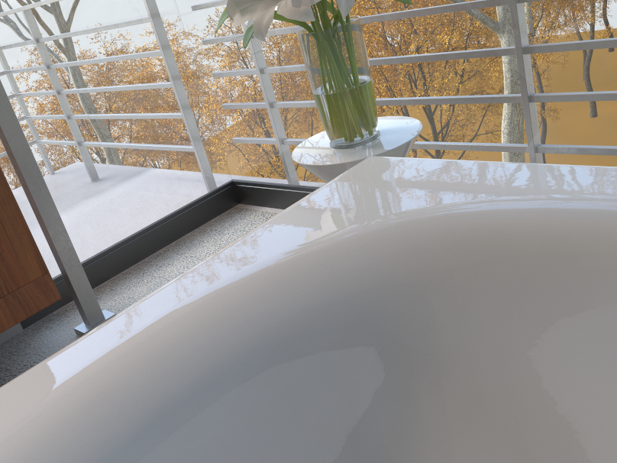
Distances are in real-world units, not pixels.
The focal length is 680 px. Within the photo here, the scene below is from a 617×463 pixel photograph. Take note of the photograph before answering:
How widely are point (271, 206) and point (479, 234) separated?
1.75m

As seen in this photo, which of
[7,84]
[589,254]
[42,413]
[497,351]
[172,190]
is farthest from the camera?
[172,190]

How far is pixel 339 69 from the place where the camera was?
55.9 inches

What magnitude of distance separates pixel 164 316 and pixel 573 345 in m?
0.56

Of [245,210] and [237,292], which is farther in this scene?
[245,210]

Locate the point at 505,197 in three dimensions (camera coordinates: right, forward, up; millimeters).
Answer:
(294, 1004, 51)

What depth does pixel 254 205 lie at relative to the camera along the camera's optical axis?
2743mm

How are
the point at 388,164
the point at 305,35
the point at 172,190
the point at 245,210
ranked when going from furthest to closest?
the point at 172,190
the point at 245,210
the point at 305,35
the point at 388,164

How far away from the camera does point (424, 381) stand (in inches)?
38.6

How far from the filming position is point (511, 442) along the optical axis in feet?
3.11

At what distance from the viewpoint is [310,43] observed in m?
1.41

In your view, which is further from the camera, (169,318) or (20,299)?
(20,299)

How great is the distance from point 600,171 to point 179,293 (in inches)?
25.6

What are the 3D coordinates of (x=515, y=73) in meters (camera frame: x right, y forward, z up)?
(4.15, 13.47, 3.16)

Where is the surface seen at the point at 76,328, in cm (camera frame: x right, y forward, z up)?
(-71, 208, -30)

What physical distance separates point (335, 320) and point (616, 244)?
39cm

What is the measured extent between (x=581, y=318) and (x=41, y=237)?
6.79 m

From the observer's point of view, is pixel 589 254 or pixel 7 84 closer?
pixel 589 254

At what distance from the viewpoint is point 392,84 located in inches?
1453

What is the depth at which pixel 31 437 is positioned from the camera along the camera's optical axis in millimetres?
771

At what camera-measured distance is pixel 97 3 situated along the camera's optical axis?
15.5 ft

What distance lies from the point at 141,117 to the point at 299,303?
272 inches

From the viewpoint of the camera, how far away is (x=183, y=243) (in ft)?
8.43
